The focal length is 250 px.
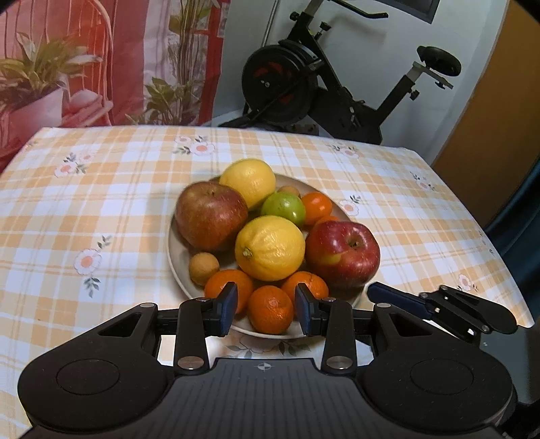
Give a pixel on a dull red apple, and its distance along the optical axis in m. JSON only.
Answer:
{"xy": [211, 216], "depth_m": 0.197}

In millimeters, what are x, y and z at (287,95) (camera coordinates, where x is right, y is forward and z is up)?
(115, 1203, 704)

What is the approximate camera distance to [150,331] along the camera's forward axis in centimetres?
7.8

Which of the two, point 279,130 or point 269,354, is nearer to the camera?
point 269,354

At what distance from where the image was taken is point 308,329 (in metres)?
0.103

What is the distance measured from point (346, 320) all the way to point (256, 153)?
33.2cm

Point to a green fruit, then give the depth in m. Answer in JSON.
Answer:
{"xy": [283, 209], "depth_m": 0.237}

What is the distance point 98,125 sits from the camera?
1.664 feet

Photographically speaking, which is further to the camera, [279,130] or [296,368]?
[279,130]

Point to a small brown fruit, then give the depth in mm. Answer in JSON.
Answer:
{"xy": [203, 268], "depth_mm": 198}

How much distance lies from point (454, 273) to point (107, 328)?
400 mm

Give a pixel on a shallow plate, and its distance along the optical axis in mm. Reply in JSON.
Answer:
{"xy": [175, 246], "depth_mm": 211}

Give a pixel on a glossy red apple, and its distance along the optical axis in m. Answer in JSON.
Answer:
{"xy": [342, 258], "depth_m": 0.190}

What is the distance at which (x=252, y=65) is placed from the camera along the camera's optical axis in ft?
3.926

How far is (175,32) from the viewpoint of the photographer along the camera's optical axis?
54.3 cm

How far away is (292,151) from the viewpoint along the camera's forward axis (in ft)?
1.314

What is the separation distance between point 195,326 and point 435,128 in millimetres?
1485

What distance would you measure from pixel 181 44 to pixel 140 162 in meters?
0.570

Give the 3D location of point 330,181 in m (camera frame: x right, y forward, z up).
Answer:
(0.098, 0.365, 0.071)

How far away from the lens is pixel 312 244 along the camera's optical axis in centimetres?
20.7

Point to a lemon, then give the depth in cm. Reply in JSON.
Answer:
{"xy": [248, 182], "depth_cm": 24.6}

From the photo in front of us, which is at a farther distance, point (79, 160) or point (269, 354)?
point (79, 160)

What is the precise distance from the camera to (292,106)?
123.2cm
